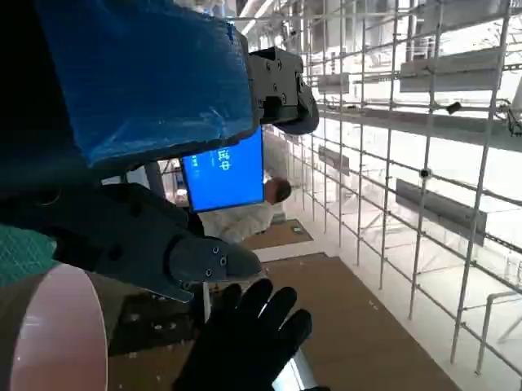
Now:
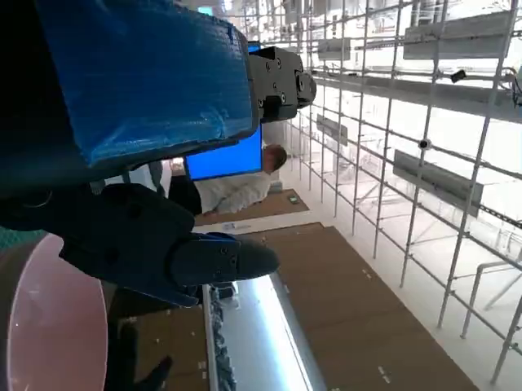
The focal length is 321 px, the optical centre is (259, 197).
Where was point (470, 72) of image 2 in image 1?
[465, 103]
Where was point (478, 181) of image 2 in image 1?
[481, 209]
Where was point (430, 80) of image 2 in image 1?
[427, 111]
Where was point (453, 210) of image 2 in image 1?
[458, 239]
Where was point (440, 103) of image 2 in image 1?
[438, 134]
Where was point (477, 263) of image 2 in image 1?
[487, 293]
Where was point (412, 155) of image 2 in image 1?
[413, 184]
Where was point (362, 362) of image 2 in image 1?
out of view
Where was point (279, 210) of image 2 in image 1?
[282, 240]
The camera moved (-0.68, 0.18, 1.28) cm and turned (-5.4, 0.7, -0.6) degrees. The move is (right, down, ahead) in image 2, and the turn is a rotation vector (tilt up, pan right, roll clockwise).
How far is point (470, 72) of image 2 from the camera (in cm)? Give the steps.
In image 1: (465, 103)
Lens distortion: small
Corrected for the turn = (465, 103) rotated by (5.4, -0.7, 0.6) degrees = (467, 72)
Disparity in x = 467 - 470 = -3 px, too small to triangulate
Depth by eye: about 214.7 cm
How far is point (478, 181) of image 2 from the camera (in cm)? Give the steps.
In image 1: (481, 209)
Lens distortion: small
Corrected for the turn = (481, 209) rotated by (5.4, -0.7, 0.6) degrees = (475, 181)
Disparity in x = 475 - 478 = -3 px, too small to triangulate
Depth by eye: about 225.1 cm
